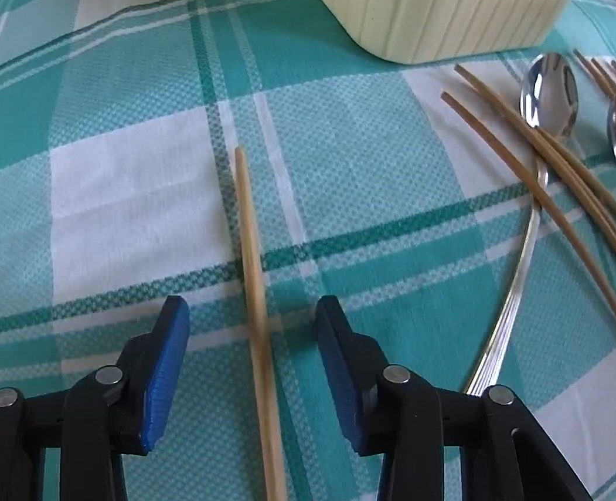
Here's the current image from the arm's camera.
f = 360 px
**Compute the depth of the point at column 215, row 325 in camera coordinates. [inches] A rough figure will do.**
It's 5 in away.

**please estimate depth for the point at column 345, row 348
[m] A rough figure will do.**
0.09 m, roughly.

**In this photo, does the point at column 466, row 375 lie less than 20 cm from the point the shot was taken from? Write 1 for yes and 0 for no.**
1

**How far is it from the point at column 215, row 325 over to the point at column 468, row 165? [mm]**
Around 128 mm, point to point.

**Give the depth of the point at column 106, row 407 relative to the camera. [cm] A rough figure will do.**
Roughly 6 cm from the viewpoint.

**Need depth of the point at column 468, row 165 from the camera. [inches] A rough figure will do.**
Estimated at 6 in.

